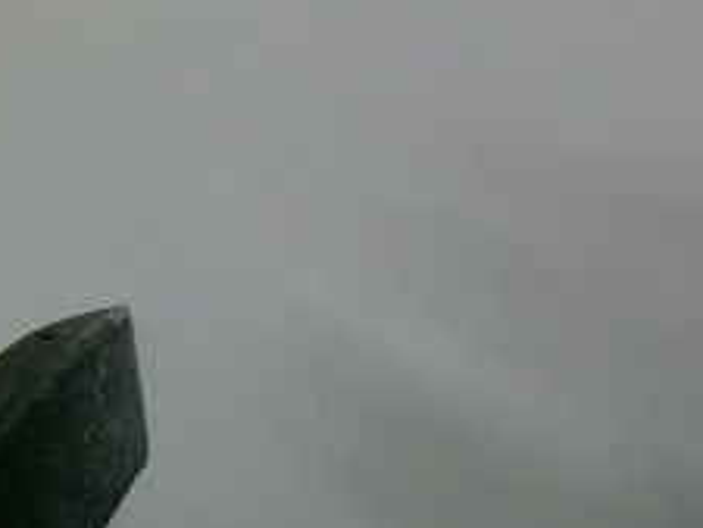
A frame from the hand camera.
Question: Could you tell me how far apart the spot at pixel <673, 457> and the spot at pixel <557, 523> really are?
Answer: 2.4 cm

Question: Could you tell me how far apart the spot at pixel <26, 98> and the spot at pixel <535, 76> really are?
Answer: 14.2 cm

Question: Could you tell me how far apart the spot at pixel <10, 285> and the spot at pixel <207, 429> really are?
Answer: 6.5 cm

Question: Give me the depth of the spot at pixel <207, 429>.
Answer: 13.5 cm

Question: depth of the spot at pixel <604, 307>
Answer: 13.0 cm

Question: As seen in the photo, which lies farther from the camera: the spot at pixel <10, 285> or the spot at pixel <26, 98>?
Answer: The spot at pixel <26, 98>

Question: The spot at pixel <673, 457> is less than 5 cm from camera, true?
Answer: No

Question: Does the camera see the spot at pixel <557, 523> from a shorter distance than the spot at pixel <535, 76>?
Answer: Yes

